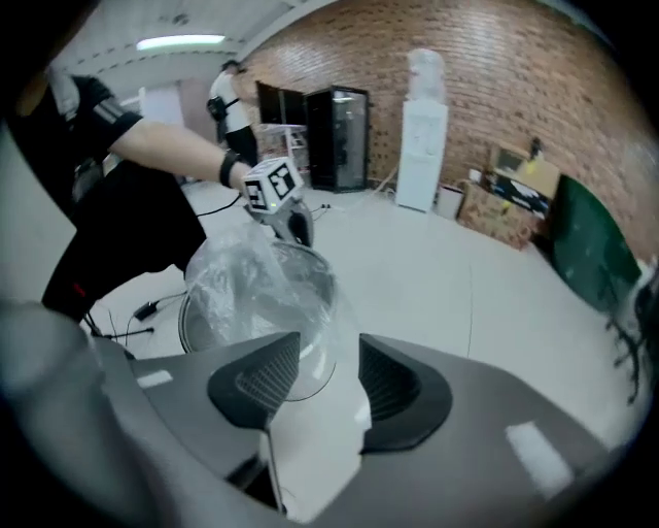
From the camera, how far is point [434, 283], in cm? No need to be exact. Leave out the unit. Answer: 58
What's the camera's distance to point [445, 239], in cm? No need to be exact. Leave out the unit. Answer: 85
From where this photo was taken, how far away is point [437, 322], in cm? No need to be exact. Leave out the unit. Answer: 45
Okay, how far behind point [394, 327] does point [397, 295] sit, in cm? No need to be exact. Leave out the unit. Answer: 10
Find the distance between point [419, 245] and the camera. Use cm. No need to be exact. Leave out the unit. Answer: 80
Quick one: depth of point [470, 250], in cm? No need to be exact. Leave out the unit. Answer: 76
